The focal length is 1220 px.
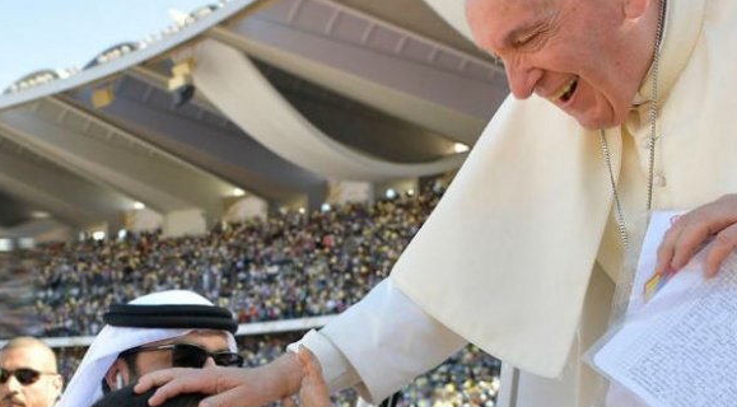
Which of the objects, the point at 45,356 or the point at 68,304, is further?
the point at 68,304

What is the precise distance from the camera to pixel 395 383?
2.65m

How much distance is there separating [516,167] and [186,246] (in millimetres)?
30204

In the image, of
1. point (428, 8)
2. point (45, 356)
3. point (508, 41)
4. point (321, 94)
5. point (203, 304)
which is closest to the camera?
point (508, 41)

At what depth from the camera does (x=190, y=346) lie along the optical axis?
342 centimetres

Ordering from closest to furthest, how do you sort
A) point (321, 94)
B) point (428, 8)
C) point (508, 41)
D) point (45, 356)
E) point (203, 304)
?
1. point (508, 41)
2. point (203, 304)
3. point (45, 356)
4. point (428, 8)
5. point (321, 94)

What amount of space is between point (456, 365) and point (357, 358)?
681 inches

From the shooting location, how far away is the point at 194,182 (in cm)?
3322

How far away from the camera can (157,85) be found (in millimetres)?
30805

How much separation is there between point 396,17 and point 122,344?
2247 centimetres

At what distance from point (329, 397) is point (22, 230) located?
0.98 metres

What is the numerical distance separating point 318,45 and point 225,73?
267cm

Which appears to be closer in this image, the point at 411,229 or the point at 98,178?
the point at 411,229

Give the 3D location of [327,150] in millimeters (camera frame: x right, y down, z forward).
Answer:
(-932, -1203, 27957)

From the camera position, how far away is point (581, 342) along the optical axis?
8.49ft

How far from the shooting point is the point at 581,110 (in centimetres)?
241

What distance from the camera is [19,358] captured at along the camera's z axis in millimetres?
5329

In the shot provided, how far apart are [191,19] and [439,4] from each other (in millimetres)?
8237

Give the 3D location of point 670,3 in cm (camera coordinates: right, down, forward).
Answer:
(57, -38, 237)

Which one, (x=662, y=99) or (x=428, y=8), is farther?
(x=428, y=8)

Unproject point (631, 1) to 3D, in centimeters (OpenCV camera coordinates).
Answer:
(49, -38, 233)

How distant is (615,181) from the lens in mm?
2488

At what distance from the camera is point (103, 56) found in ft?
100
